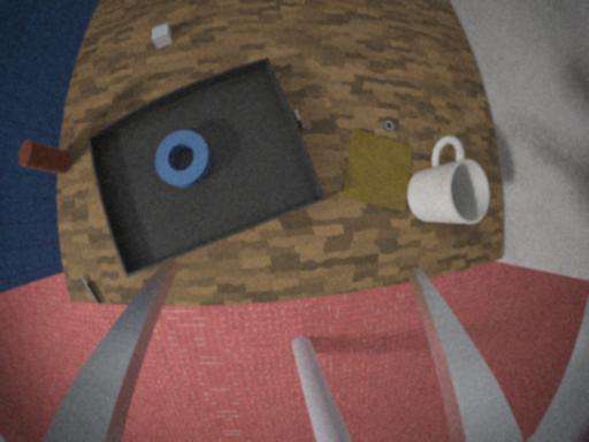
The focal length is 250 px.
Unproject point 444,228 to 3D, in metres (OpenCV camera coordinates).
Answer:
(0.220, 0.011, 0.318)

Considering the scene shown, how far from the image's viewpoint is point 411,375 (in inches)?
45.70

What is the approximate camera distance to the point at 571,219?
200 millimetres

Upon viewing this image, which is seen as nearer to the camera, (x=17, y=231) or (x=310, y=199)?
(x=310, y=199)

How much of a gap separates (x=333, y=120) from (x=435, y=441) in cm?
248.4

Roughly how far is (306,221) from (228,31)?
0.29m

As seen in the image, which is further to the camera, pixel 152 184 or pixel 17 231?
pixel 17 231

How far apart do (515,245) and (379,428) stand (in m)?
1.57

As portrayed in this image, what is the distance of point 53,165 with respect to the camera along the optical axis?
0.21m

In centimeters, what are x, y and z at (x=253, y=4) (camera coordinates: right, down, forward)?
(-6.2, -33.0, 27.2)

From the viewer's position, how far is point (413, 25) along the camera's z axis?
30.6 cm

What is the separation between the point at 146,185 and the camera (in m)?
0.26

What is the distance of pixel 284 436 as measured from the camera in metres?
1.08

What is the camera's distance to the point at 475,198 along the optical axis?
254mm

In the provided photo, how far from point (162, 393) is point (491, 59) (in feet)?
5.88

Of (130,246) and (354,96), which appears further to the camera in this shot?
(354,96)

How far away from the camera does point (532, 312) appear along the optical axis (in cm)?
132.6
